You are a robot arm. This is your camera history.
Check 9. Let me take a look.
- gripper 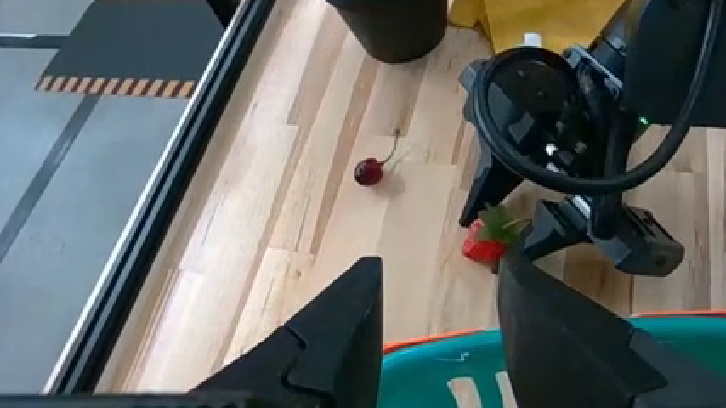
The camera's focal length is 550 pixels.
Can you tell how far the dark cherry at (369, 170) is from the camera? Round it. 43 cm
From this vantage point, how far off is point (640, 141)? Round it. 39 cm
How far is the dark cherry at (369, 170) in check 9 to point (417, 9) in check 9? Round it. 13 cm
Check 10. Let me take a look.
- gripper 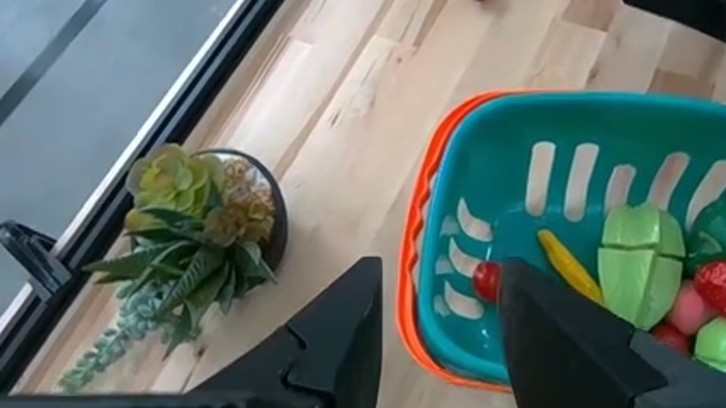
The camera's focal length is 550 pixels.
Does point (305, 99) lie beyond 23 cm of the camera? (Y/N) Y
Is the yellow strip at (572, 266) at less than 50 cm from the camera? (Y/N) Y
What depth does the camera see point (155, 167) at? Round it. 36 cm
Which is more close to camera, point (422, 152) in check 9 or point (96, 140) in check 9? point (422, 152) in check 9
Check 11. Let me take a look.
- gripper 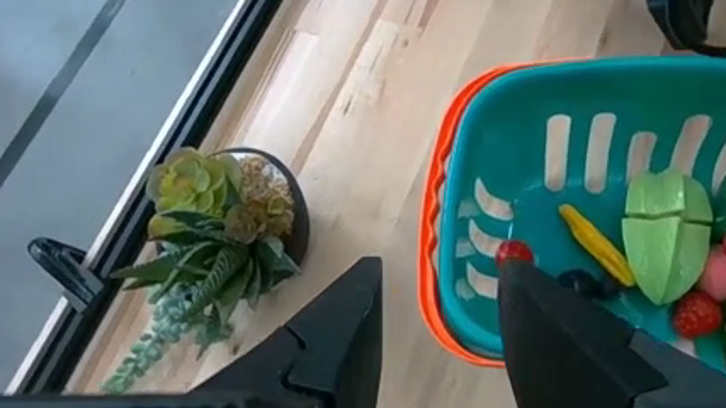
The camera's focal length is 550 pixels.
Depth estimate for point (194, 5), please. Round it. 175 cm
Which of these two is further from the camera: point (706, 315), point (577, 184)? point (577, 184)
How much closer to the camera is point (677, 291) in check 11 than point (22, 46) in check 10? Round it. 150 cm
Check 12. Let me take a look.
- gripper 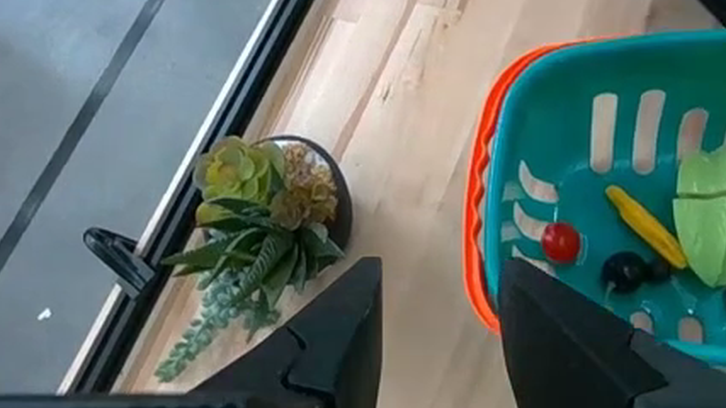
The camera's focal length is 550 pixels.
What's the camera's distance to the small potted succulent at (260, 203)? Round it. 33 cm
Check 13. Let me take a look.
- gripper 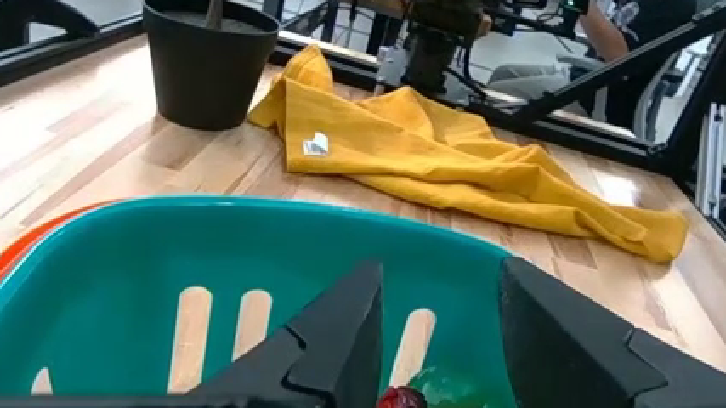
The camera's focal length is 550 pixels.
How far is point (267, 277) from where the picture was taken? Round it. 25 cm
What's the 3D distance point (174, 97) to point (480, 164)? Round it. 29 cm
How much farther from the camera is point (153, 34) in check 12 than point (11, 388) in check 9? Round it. 36 cm
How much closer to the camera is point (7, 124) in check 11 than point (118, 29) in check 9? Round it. 36 cm
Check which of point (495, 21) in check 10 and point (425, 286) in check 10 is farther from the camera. point (495, 21) in check 10
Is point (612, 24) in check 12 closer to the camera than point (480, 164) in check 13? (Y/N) Y
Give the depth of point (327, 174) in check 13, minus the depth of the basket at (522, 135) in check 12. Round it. 17 cm
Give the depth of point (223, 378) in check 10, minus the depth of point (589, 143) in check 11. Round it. -28 cm
